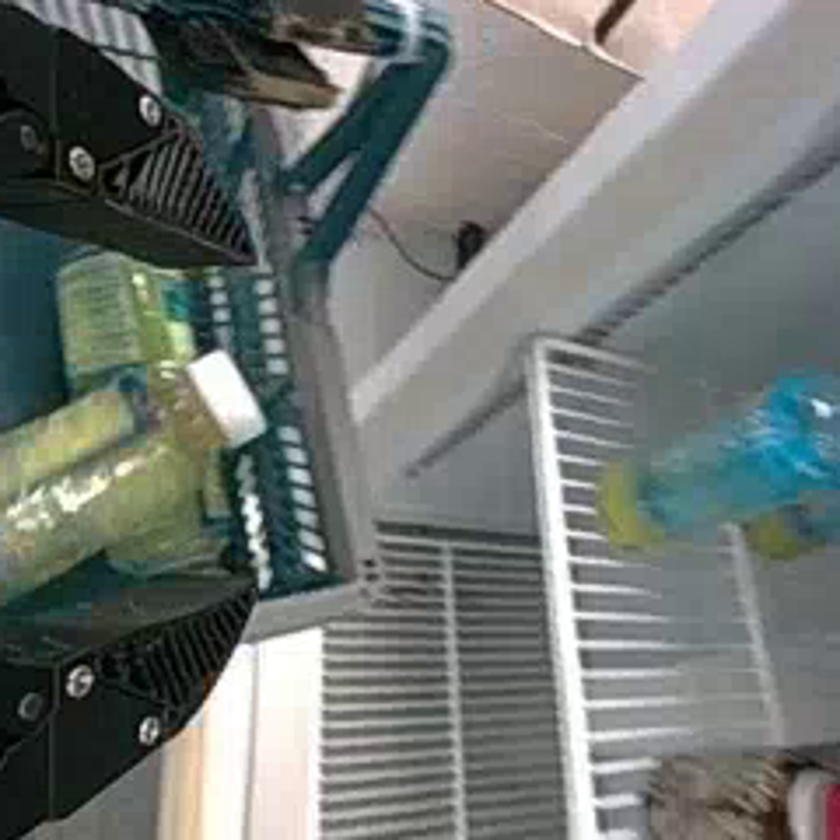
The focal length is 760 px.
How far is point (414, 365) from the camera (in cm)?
56.8
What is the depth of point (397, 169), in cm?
139.9
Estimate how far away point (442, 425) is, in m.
0.663
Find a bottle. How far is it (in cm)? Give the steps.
Location: (792, 446)
Edge pixels: (720, 426), (748, 517)
Size in the image = sqrt((748 - 720)^2 + (517 - 426)^2) = 95 px
Physical size: about 5.1 cm
Depth = focal length * physical size / size in the image = 760 * 5.1 / 95 = 40.8 cm
